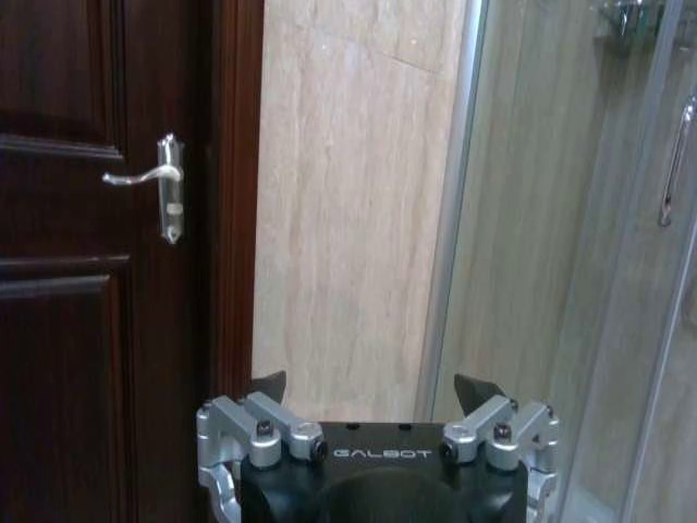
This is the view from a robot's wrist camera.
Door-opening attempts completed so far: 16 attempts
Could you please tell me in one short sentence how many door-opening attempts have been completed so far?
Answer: So far, 16 attempts have been completed.
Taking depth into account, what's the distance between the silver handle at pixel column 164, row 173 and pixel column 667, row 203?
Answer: approx. 81.6 cm
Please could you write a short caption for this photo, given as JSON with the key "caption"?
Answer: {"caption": "A robot gripper facing a beige wall between a dark wooden door and a glass enclosure"}
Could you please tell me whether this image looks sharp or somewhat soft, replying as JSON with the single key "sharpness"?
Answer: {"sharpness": "somewhat soft"}
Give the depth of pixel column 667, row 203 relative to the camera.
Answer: approx. 56.6 cm
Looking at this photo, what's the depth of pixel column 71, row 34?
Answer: approx. 51.4 cm
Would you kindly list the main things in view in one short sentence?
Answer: In view are a dark wooden door with a metal handle, a beige wall, a glass enclosure with a handle, and a black and silver gripper.
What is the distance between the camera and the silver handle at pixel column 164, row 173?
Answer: approx. 59.0 cm
